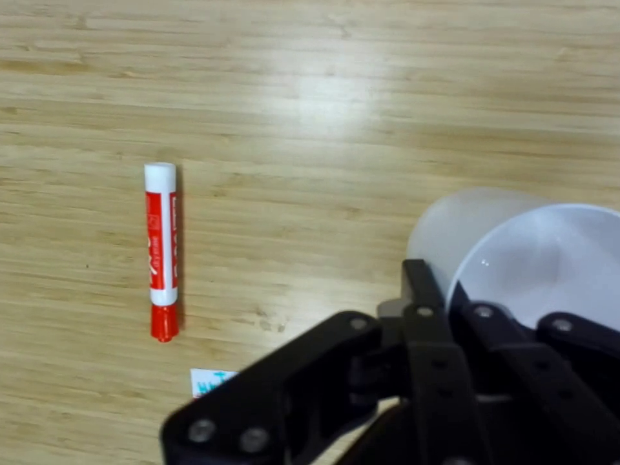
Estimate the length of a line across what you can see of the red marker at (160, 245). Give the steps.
Actual size ≈ 12.3 cm
Opposite edges: (160, 162), (162, 341)
Apparent size = √((162 - 160)² + (341 - 162)²) = 179 px
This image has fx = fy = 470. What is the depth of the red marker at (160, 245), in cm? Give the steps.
Depth = focal length × actual size / apparent size = 470 × 12.3 / 179 = 32.3 cm
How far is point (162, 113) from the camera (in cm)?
30.0
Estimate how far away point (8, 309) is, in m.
0.359
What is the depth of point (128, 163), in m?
0.313
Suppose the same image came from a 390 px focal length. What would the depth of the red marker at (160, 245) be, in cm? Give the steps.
Depth = focal length × actual size / apparent size = 390 × 12.3 / 179 = 26.8 cm
